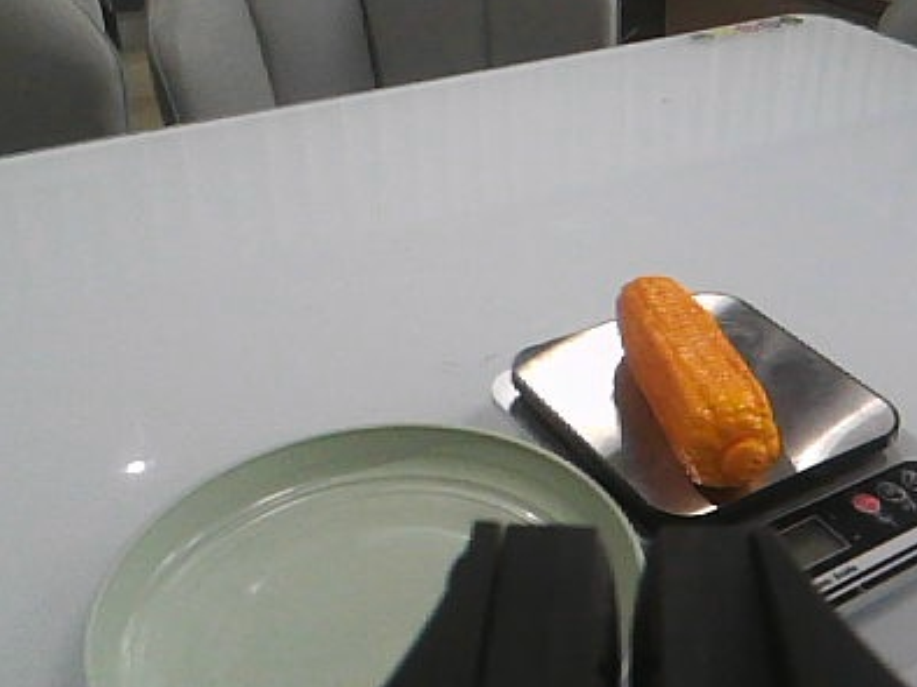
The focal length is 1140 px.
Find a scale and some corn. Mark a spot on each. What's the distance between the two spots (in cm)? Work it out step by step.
Scale: pixel (864, 504), depth ≈ 47.4 cm
Corn: pixel (708, 401), depth ≈ 44.2 cm
Difference in the image plane ≈ 8.0 cm
Depth difference = 47.4 - 44.2 = 3.2 cm
Straight-line distance = √(difference in the image plane² + depth difference²) = √(8.0² + 3.2²) = 8.6 cm
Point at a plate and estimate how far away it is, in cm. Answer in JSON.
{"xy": [264, 608], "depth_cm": 43.1}
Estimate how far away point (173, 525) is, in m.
0.44
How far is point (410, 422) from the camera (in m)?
0.50
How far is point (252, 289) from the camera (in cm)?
65.5
